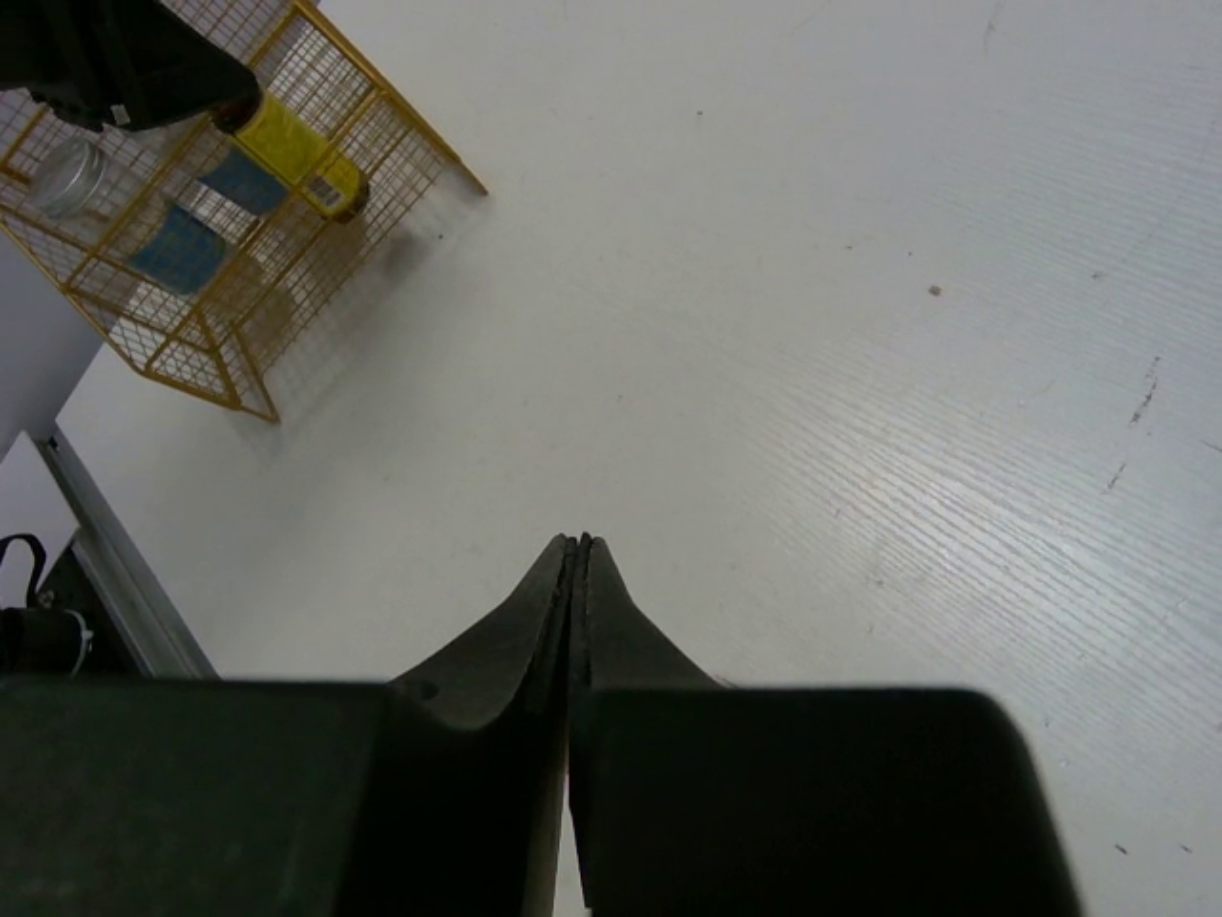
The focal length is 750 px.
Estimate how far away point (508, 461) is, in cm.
49.4
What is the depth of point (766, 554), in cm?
39.9
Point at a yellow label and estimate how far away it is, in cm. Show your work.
Location: (277, 138)
Edge pixels: (252, 118), (353, 199)
Apparent size = sqrt((353 - 252)**2 + (199 - 118)**2) = 129 px
True size ~ 8.6 cm
Distance from the camera = focal length * true size / apparent size = 750 * 8.6 / 129 = 50.0 cm
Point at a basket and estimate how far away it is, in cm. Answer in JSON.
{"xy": [210, 342], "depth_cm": 62.2}
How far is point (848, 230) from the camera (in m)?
0.43
